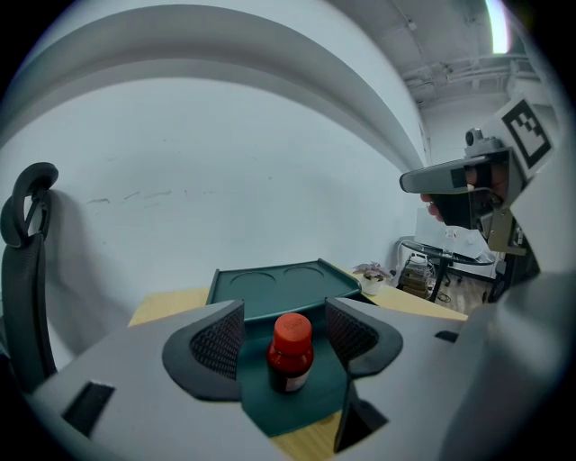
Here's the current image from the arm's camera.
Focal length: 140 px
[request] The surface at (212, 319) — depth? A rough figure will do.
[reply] The depth is 6cm.
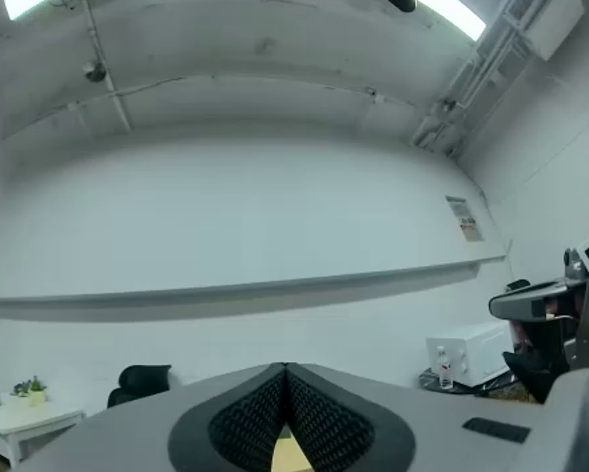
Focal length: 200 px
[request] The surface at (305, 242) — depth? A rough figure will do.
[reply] The depth is 126cm.
